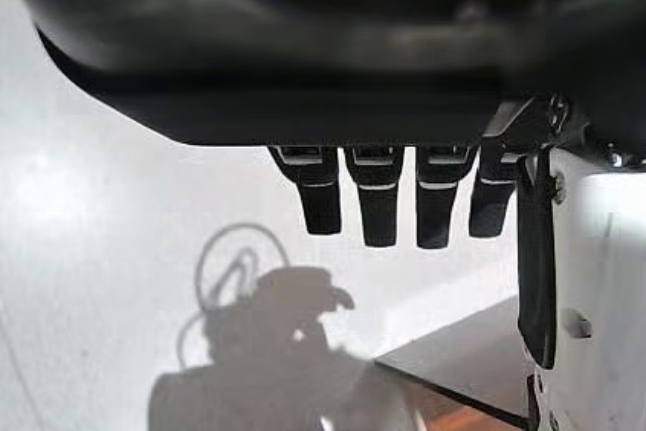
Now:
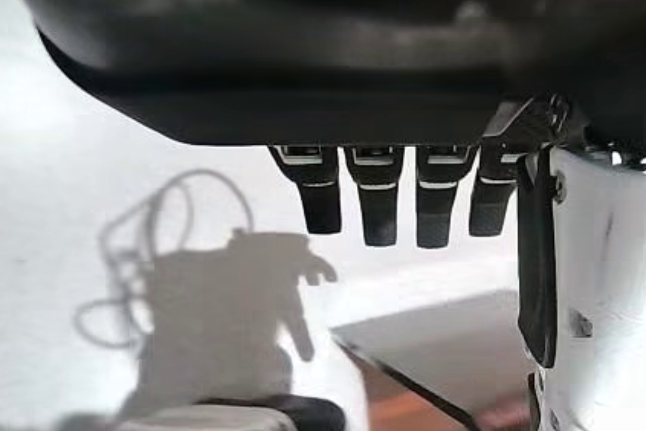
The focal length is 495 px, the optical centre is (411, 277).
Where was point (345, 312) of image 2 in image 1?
[389, 340]
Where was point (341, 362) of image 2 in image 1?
[390, 390]
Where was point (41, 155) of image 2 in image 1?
[89, 250]
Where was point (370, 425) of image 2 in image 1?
out of view
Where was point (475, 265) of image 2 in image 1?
[499, 273]
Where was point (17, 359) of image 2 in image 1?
out of view
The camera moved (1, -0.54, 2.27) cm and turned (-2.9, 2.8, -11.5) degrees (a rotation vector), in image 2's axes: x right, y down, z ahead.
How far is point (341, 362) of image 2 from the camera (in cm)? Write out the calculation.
Match in image 1: (390, 390)
Lens distortion: small
With the camera's turn undone = (390, 390) rotated by (2.9, -2.8, 11.5) degrees = (347, 356)
Disparity in x = 347 - 341 = 6 px, too small to triangulate
Depth by eye: about 59.0 cm
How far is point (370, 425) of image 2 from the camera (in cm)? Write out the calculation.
Match in image 1: out of view, so can't triangulate
Depth by eye: about 59.6 cm
